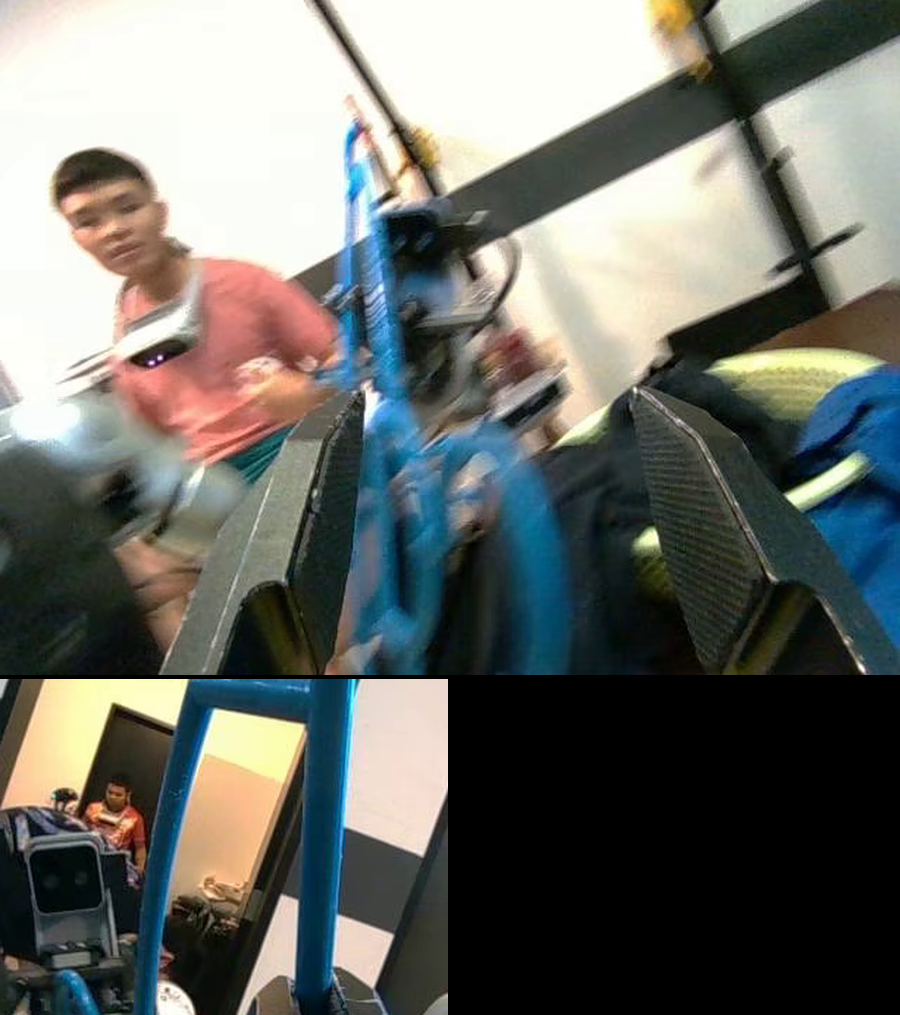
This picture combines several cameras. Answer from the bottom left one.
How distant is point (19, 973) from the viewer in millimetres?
312

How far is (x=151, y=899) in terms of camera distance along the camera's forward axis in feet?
0.436

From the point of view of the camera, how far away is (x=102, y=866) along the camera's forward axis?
0.345 m

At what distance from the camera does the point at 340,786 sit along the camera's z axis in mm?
87

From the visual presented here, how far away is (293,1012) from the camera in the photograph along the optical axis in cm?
8.5

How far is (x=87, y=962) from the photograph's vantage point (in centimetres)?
31.6

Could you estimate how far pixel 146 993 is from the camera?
15.1 centimetres

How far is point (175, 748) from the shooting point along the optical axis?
119 mm

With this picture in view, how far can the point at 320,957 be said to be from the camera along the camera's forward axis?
0.091 m
